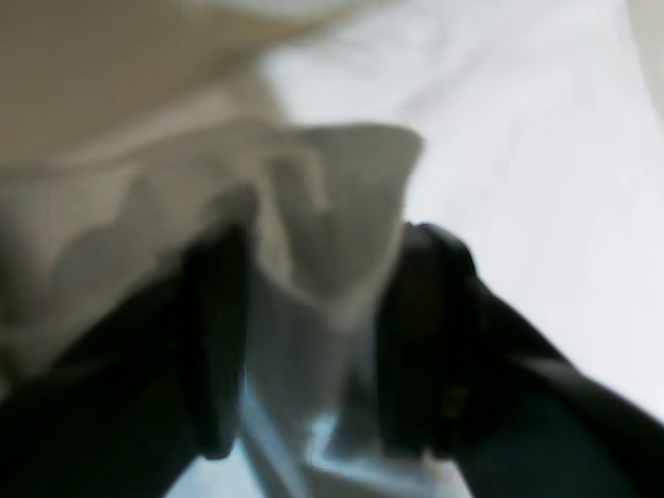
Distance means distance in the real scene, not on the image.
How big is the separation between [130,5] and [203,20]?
1.7cm

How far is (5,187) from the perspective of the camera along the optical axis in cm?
9.3

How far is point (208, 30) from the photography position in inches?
4.90

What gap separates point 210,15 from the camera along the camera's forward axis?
12.5cm

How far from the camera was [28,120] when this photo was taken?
0.317 feet

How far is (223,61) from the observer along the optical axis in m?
0.126

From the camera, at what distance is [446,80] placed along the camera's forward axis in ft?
0.616

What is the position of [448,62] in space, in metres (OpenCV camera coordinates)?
(0.039, -0.061, 0.190)

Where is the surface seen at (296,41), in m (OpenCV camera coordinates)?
(-0.009, -0.051, 0.142)

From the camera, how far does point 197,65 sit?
0.122 metres

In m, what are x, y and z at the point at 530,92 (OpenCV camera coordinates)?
(0.079, -0.062, 0.228)

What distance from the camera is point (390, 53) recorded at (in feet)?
0.552

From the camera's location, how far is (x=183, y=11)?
0.395 feet
